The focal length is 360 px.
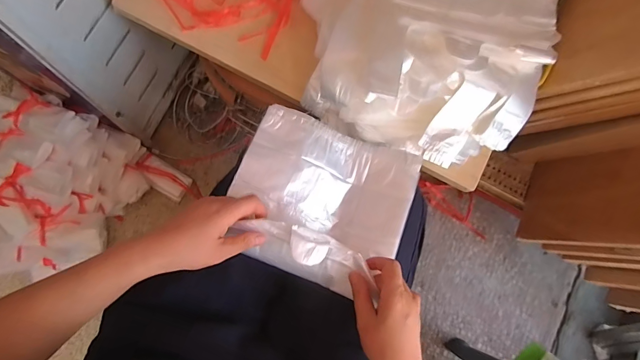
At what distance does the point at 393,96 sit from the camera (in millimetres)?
470

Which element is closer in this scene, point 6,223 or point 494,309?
point 6,223

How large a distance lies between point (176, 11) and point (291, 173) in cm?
35.2

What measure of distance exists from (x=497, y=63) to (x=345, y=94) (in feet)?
0.67

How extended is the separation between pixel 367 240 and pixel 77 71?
57.7 centimetres

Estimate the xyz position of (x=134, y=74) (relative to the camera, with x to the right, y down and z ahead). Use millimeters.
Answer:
(-410, -232, 784)

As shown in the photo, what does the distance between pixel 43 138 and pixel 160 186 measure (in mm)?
260

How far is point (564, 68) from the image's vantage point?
643 mm

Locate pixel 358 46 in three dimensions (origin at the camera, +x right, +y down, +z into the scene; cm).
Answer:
(4.9, -17.5, 49.5)

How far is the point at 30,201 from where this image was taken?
766 millimetres

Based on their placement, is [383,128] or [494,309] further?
[494,309]

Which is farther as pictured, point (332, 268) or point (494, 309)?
point (494, 309)

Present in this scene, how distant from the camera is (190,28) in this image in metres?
0.58

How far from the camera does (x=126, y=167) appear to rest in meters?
0.85

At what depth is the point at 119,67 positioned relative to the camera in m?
0.72

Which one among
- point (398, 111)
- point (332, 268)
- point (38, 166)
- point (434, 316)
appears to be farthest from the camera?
point (434, 316)

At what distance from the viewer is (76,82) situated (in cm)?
63.1

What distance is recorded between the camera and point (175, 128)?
0.94 meters

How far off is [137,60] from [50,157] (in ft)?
0.93

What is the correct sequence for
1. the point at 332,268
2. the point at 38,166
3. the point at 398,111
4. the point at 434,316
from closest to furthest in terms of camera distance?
the point at 332,268
the point at 398,111
the point at 38,166
the point at 434,316

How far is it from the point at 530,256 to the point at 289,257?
0.77m

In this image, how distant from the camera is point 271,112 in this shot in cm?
48.9

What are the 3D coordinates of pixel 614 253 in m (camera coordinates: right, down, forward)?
(0.502, 0.127, 0.657)
